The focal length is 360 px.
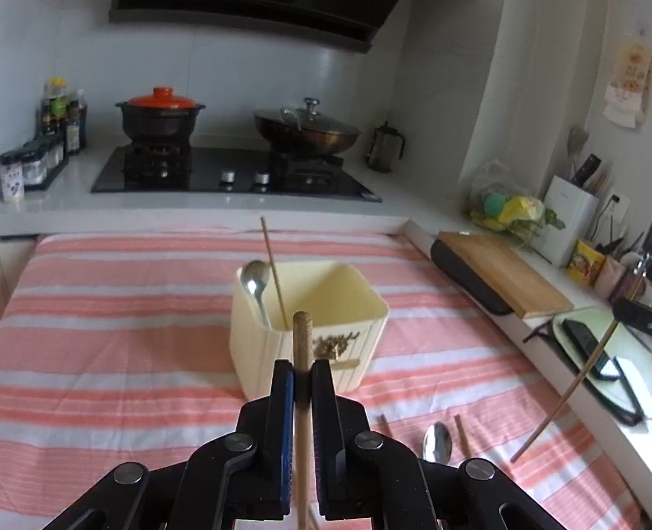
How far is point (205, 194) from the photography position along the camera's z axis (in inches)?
30.55

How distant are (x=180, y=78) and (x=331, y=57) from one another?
55.2 centimetres

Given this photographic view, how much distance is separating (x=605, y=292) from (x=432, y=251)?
59.8 cm

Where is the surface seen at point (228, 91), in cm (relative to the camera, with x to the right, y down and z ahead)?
(-32.8, -60.8, 111.2)

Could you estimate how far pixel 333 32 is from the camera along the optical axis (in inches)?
41.28

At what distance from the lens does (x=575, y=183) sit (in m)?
0.871

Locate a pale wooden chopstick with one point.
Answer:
[302,418]

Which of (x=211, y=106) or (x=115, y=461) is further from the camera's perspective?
(x=211, y=106)

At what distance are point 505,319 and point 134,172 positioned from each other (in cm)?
92.0

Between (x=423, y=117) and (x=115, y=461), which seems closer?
(x=115, y=461)

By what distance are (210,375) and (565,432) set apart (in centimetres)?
55.9

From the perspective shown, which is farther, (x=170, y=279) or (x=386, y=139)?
(x=386, y=139)

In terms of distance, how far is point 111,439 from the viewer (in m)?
0.300

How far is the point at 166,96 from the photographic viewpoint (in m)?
0.802

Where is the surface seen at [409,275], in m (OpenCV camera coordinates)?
(0.184, 0.022, 0.776)

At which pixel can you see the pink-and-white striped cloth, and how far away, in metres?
[98, 359], 0.382 metres

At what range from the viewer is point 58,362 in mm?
354

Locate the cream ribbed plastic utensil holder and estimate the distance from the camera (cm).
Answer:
(260,357), 36.2 cm

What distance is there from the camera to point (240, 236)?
2.466 feet

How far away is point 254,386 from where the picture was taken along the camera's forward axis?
0.386 metres

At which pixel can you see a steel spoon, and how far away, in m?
(255, 284), 0.423 m
